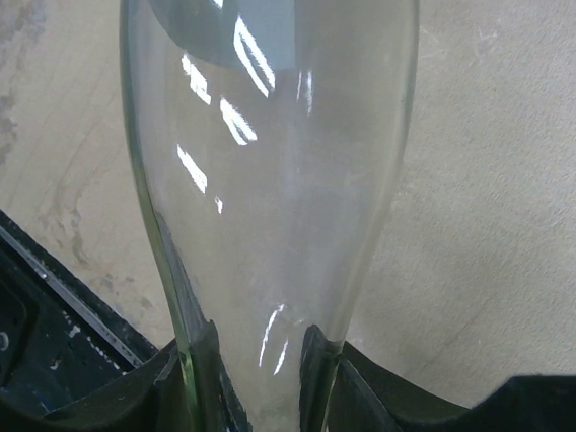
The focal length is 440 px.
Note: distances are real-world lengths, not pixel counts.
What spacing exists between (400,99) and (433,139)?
22 mm

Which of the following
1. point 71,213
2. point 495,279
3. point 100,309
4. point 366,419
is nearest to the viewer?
point 366,419

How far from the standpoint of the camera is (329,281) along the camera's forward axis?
0.185 metres

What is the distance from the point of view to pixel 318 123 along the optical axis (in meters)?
0.186

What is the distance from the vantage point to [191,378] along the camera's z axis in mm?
98

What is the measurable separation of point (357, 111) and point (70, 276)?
221 millimetres

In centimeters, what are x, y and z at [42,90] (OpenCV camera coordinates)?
(-18.2, -9.3, 31.8)

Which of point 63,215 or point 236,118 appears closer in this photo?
point 236,118

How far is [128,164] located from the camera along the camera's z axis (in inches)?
10.63

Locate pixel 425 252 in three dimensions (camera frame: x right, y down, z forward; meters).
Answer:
(0.056, 0.015, 0.183)

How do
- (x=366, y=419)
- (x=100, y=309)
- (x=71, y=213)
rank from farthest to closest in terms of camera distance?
1. (x=71, y=213)
2. (x=100, y=309)
3. (x=366, y=419)

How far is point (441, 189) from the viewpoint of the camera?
18.2 cm

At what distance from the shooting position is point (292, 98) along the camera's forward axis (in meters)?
0.186

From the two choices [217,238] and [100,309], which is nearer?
[217,238]

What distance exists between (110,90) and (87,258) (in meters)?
0.110

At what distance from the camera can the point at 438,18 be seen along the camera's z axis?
7.38 inches

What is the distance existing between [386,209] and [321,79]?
61mm

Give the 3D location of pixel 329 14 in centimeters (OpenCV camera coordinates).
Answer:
(1.7, -8.5, 18.9)

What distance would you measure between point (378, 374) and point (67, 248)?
26.1 centimetres

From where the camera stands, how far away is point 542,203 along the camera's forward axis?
0.541 feet

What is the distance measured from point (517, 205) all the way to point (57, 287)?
28.1 cm

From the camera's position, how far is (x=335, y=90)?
0.615 feet
